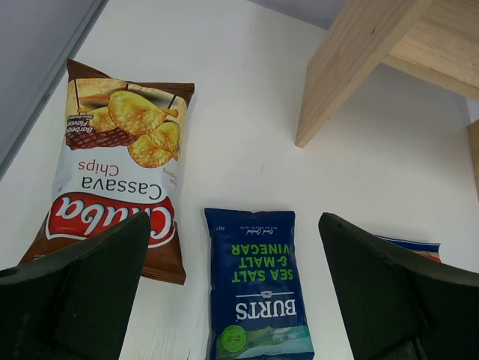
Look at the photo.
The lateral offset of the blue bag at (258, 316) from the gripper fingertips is 2.3 centimetres to the right.
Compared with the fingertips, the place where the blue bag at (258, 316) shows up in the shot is lower.
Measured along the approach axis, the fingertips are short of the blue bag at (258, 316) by 2.2 centimetres.
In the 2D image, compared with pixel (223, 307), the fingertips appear higher.
